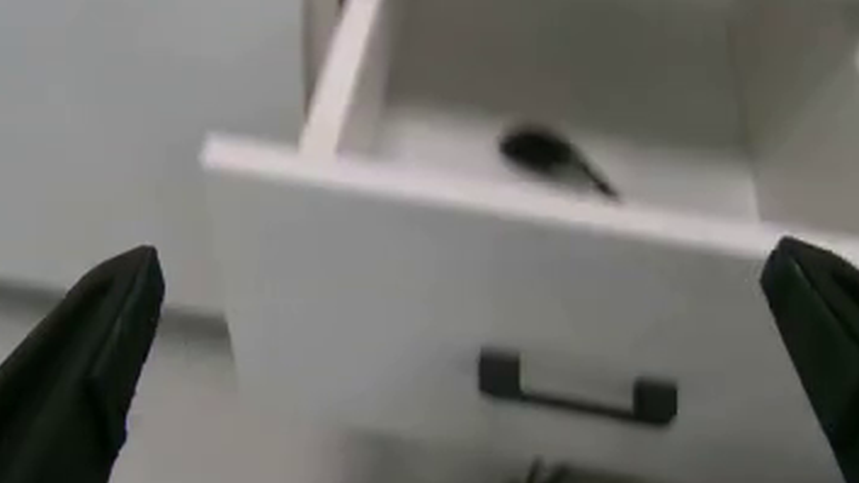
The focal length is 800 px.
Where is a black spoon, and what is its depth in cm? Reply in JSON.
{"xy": [537, 149], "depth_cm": 56.5}
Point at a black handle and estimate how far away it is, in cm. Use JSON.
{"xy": [653, 396], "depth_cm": 41.0}
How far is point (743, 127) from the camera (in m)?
0.60
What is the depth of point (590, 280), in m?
0.35
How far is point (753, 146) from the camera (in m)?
0.58
